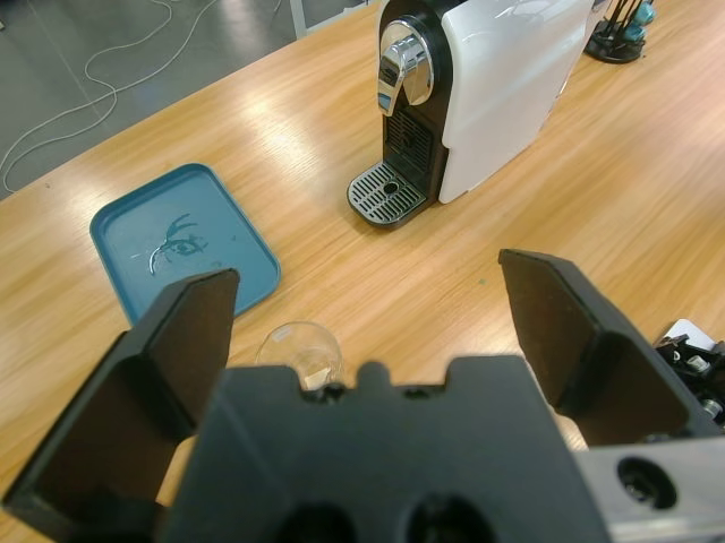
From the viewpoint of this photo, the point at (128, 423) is 7.0 cm away.
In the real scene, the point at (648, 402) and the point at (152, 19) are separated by 283.5 cm, point to point.
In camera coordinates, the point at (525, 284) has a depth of 10.4 cm.
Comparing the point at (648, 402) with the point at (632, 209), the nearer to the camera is the point at (648, 402).
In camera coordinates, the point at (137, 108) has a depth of 164.2 cm.
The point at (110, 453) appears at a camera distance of 6.5 cm.
